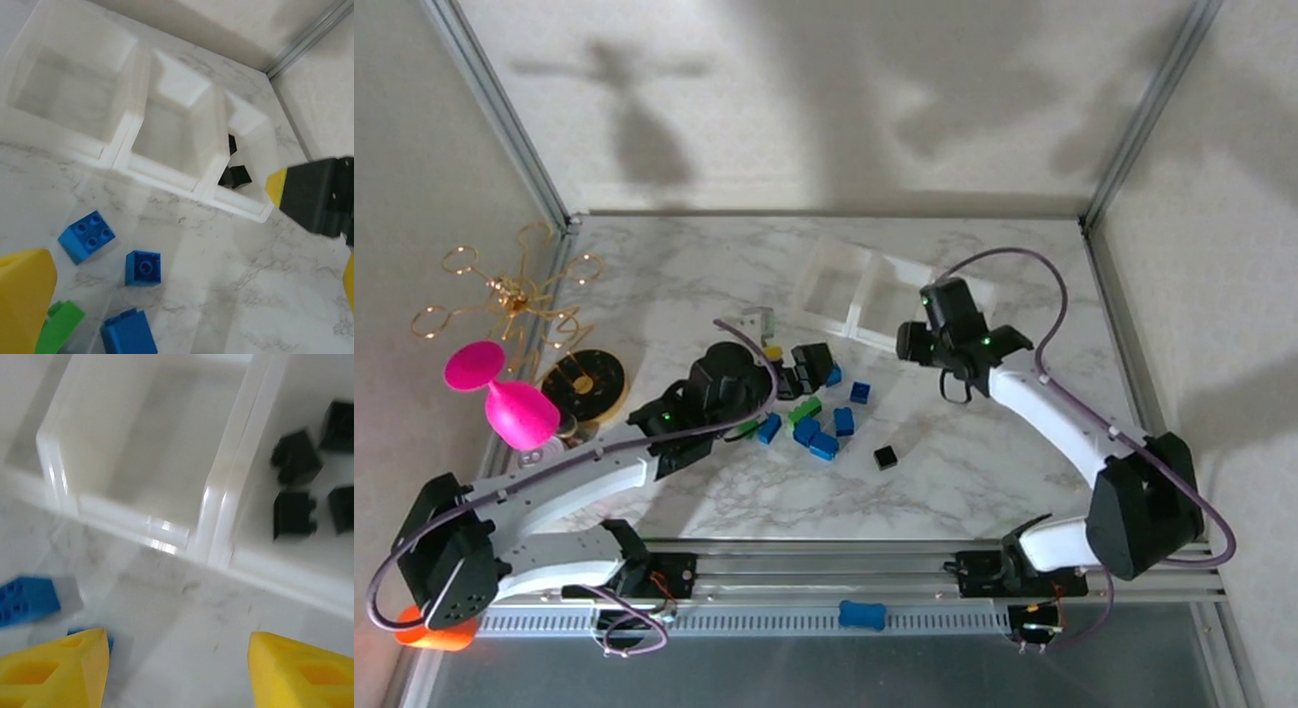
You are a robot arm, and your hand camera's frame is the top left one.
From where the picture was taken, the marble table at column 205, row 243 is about thirty-eight centimetres away.
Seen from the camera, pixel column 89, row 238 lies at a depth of twenty-six centimetres.
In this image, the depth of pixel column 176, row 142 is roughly forty-four centimetres.
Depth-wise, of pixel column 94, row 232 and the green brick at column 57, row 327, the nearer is the green brick at column 57, row 327.
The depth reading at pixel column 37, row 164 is thirty-one centimetres.
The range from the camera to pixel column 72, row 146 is thirty centimetres.
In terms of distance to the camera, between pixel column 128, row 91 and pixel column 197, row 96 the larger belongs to pixel column 197, row 96.
